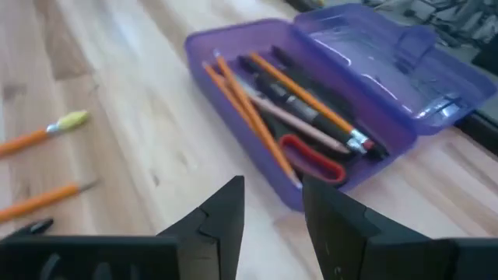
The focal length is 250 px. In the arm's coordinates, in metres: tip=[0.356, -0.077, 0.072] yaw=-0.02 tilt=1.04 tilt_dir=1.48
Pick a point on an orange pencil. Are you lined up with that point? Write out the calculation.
Orange pencil: at (25, 207)
Going straight down, the gripper lands at: (250, 246)
Error right in the image ≈ -0.158 m
Error up in the image ≈ 0.019 m
Image right, in the arm's axes = (cos(yaw), sin(yaw)) = (cos(-0.02), sin(-0.02)) = (1.000, -0.020)
Image up, in the arm's axes = (-sin(yaw), cos(yaw)) = (0.020, 1.000)
Move = error right × image right + error up × image up = -0.158 × (1.000, -0.020) + 0.019 × (0.020, 1.000) = (-0.158, 0.022) m
Goal = tip + move = (0.356, -0.077) + (-0.158, 0.022) = (0.198, -0.055) m
Length of the move = √((-0.158)² + 0.022²) = 0.160 m
Lined up (within 0.02 m)? 0.160 ≥ 0.02, so no
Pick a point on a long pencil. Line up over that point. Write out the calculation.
Long pencil: at (243, 96)
Going straight down, the gripper lands at: (250, 246)
Error right in the image ≈ -0.011 m
Error up in the image ≈ 0.132 m
Image right, in the arm's axes = (cos(yaw), sin(yaw)) = (cos(-0.02), sin(-0.02)) = (1.000, -0.020)
Image up, in the arm's axes = (-sin(yaw), cos(yaw)) = (0.020, 1.000)
Move = error right × image right + error up × image up = -0.011 × (1.000, -0.020) + 0.132 × (0.020, 1.000) = (-0.008, 0.132) m
Goal = tip + move = (0.356, -0.077) + (-0.008, 0.132) = (0.348, 0.055) m
Length of the move = √((-0.008)² + 0.132²) = 0.132 m
Lined up before the move (within 0.02 m)? 0.132 ≥ 0.02, so no
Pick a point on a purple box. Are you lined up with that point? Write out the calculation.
Purple box: at (412, 89)
Going straight down, the gripper lands at: (250, 246)
Error right in the image ≈ 0.194 m
Error up in the image ≈ 0.184 m
Image right, in the arm's axes = (cos(yaw), sin(yaw)) = (cos(-0.02), sin(-0.02)) = (1.000, -0.020)
Image up, in the arm's axes = (-sin(yaw), cos(yaw)) = (0.020, 1.000)
Move = error right × image right + error up × image up = 0.194 × (1.000, -0.020) + 0.184 × (0.020, 1.000) = (0.198, 0.180) m
Goal = tip + move = (0.356, -0.077) + (0.198, 0.180) = (0.554, 0.103) m
Length of the move = √(0.198² + 0.180²) = 0.268 m
Lined up (within 0.02 m)? 0.268 ≥ 0.02, so no
